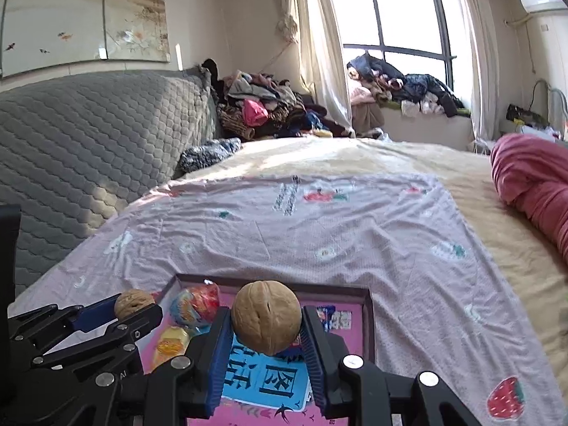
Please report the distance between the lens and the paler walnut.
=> 10.6 centimetres
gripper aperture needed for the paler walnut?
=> 3.1 centimetres
